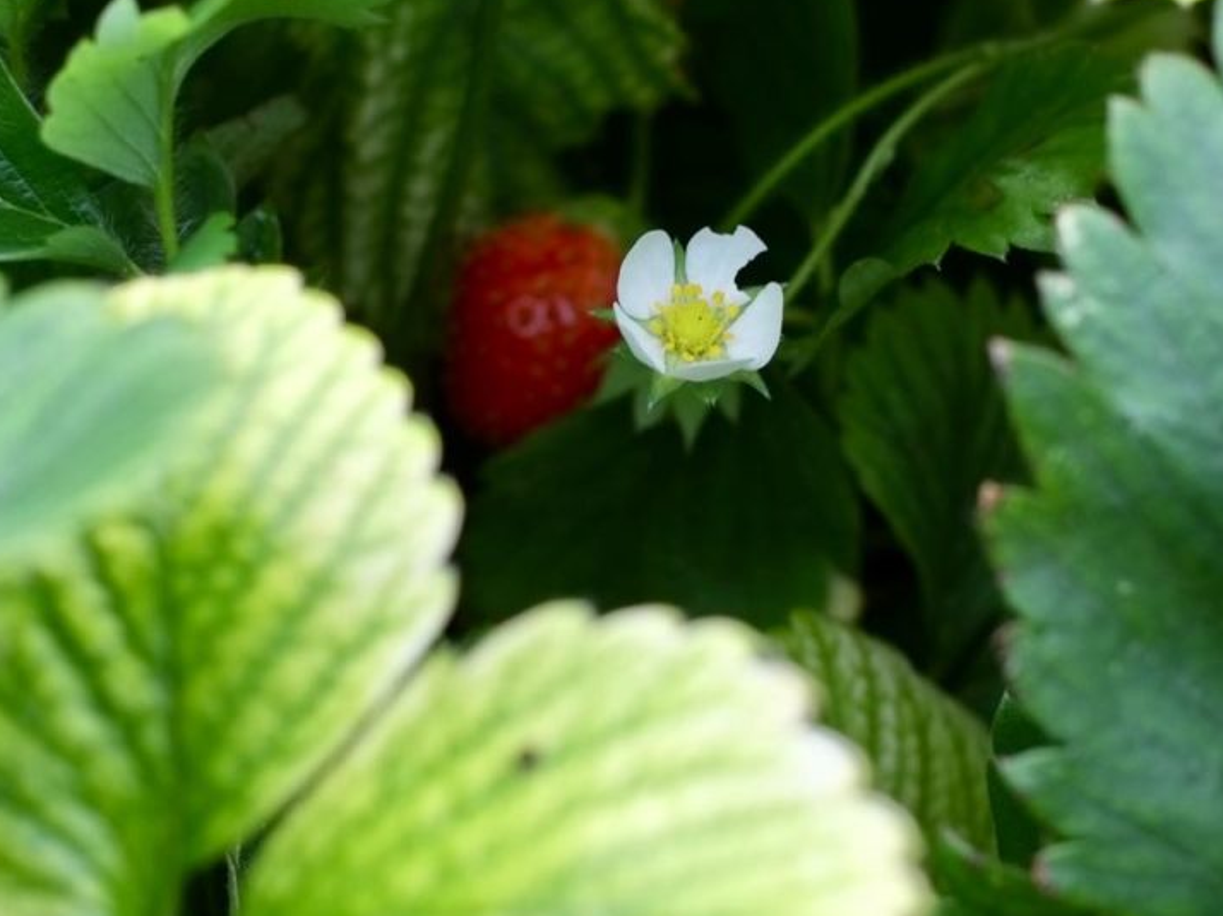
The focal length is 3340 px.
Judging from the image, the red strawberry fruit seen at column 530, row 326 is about 27 millimeters long.
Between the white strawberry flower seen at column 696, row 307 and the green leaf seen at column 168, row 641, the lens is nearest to the green leaf.
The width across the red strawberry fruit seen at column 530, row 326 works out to 18 millimeters.
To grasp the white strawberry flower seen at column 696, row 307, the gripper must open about 19 millimeters.
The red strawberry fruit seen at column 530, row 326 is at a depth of 370 millimeters.
